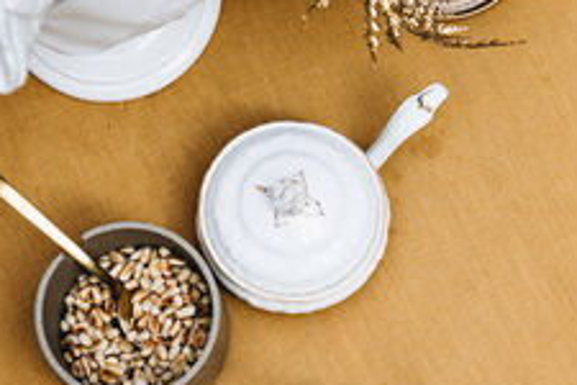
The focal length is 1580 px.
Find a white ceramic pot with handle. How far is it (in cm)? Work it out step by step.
Position in the image: (301, 209)
Endpoints: (219, 278), (444, 88)
Size in pixels = √((444 − 219)² + (278 − 88)²) = 294 px
Actual size ≈ 12.9 cm
Distance = focal length × actual size / size in pixels = 1580 × 12.9 / 294 = 69.3 cm
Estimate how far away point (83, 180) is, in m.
0.728
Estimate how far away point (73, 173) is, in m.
0.727
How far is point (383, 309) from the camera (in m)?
0.726
